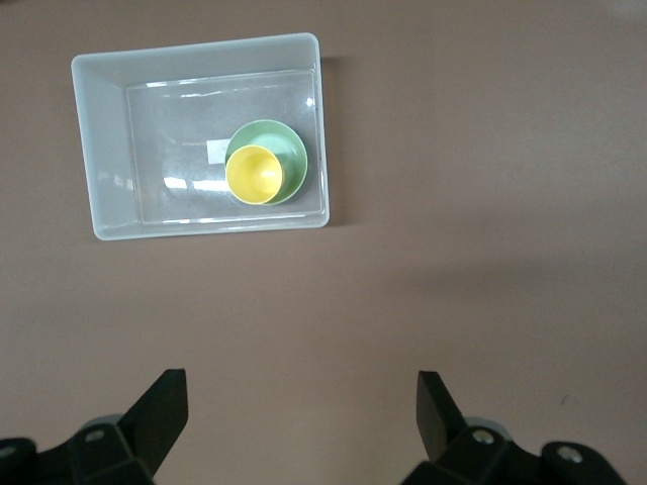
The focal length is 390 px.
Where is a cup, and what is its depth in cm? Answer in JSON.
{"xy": [253, 169], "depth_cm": 53.7}
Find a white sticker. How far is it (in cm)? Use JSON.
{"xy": [216, 147], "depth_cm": 60.1}
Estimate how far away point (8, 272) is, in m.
0.64
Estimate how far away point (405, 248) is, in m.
0.60
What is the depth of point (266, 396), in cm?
64.9
